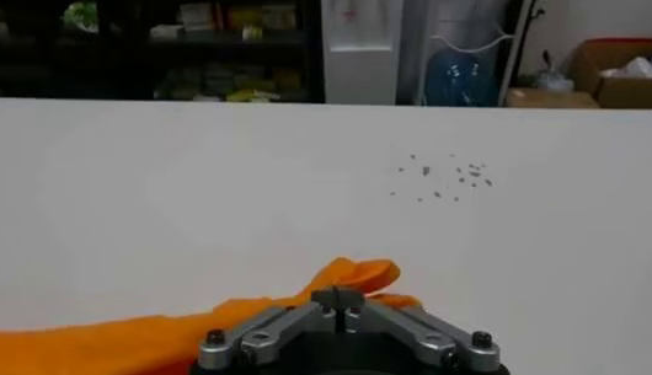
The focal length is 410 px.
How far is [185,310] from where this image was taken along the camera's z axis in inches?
13.76

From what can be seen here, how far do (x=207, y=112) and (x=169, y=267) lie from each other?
289 mm

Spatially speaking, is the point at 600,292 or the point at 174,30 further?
the point at 174,30

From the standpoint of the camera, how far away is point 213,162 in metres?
0.51

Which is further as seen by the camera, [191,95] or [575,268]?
[191,95]

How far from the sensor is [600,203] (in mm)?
429

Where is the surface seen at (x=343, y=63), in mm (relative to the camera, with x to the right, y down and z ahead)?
(68, -488, 1620)

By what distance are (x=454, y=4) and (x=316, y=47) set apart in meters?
0.65

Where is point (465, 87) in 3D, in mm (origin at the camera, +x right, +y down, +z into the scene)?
(546, -390, 1621)

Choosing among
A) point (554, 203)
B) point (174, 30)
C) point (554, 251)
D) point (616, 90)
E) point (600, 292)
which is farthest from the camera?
point (174, 30)

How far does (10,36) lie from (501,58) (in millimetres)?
2153

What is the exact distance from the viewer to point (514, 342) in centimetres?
31.8

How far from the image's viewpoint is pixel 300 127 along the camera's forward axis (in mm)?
564

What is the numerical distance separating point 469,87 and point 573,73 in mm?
590

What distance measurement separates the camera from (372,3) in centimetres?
149.3

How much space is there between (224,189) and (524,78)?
1775 millimetres

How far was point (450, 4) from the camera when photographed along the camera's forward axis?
1.80 meters

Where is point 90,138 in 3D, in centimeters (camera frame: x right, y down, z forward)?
(-33.5, -7.0, 56.6)

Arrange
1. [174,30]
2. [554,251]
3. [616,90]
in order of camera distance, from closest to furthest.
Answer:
1. [554,251]
2. [616,90]
3. [174,30]

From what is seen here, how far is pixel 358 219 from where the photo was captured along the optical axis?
42.6 cm

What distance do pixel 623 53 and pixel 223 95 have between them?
176.7 centimetres

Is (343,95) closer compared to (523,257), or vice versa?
(523,257)

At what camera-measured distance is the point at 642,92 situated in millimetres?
1585
